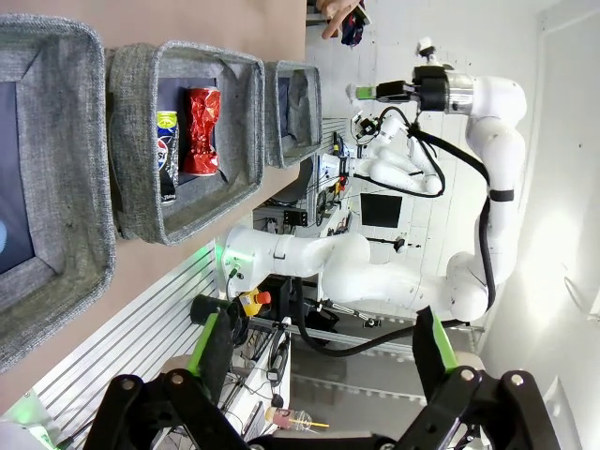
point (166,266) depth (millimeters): 476
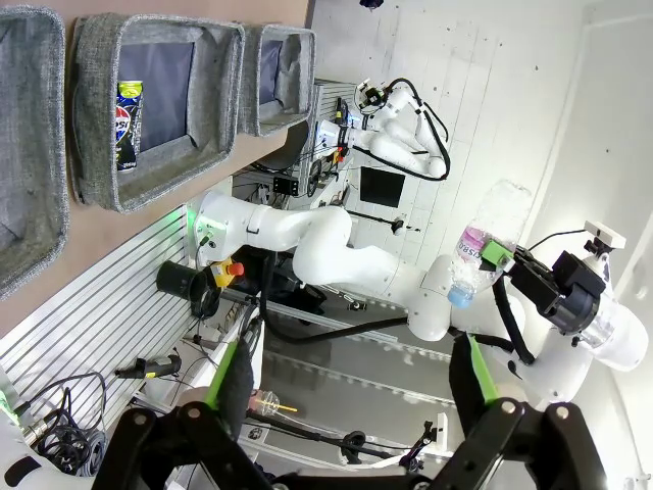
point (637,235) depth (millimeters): 1601
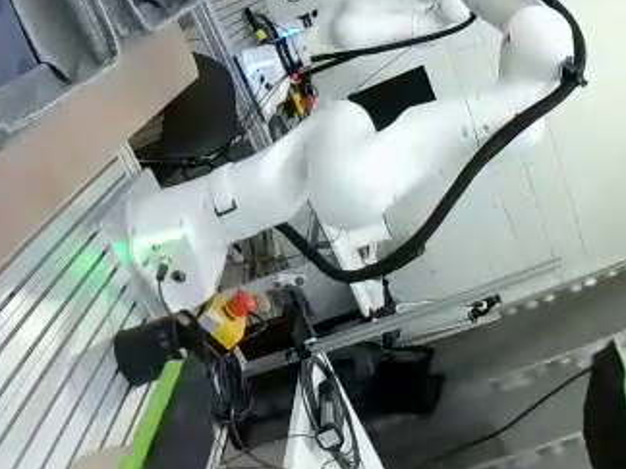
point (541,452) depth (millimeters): 3192
